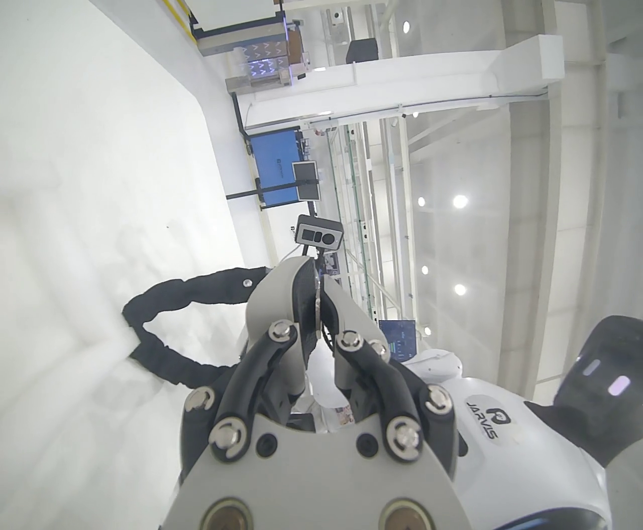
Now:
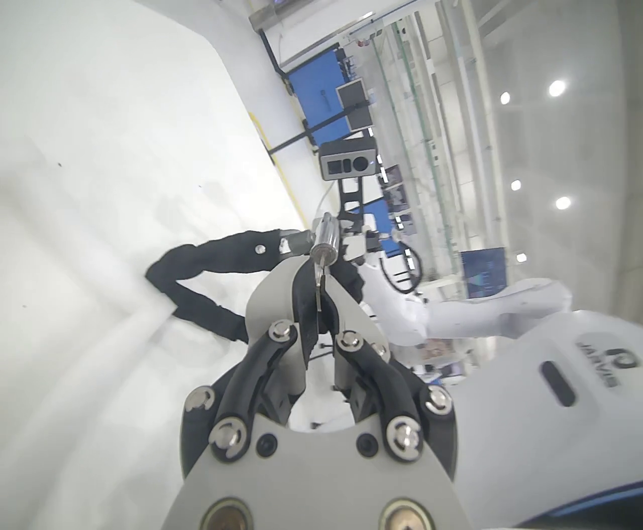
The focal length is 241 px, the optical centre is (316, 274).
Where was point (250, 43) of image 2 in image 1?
[222, 101]
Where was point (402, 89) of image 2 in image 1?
[345, 175]
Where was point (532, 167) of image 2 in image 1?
[437, 257]
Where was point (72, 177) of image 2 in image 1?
[59, 198]
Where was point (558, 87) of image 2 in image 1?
[461, 201]
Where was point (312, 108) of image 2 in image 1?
[267, 171]
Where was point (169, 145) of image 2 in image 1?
[149, 185]
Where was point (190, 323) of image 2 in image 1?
[135, 363]
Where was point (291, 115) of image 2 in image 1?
[246, 171]
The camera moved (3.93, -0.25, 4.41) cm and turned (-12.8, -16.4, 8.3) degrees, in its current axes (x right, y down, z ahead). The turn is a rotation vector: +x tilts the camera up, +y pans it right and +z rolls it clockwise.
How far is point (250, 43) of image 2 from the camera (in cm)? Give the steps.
Same point in image 1: (222, 101)
Lens distortion: too large to triangulate
Depth by eye ≈ 312.5 cm
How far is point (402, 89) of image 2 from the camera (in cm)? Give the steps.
Same point in image 1: (345, 175)
Lens distortion: too large to triangulate
Depth by eye ≈ 409.1 cm
